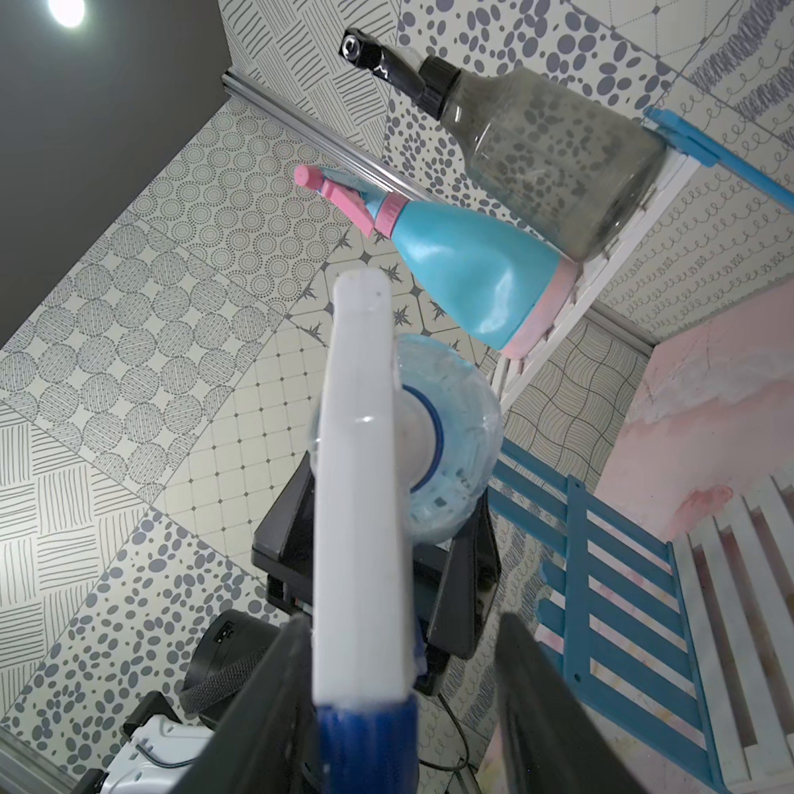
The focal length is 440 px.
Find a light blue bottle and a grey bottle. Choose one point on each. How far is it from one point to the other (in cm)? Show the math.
Light blue bottle: pixel (498, 279), depth ≈ 31.5 cm
Grey bottle: pixel (560, 158), depth ≈ 27.2 cm
Difference in the image plane ≈ 6.6 cm
Depth difference = 31.5 − 27.2 = 4.3 cm
Straight-line distance = √(difference in the image plane² + depth difference²) = √(6.6² + 4.3²) = 7.9 cm
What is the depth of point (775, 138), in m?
0.47
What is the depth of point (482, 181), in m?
0.31
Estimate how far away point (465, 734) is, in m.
0.68
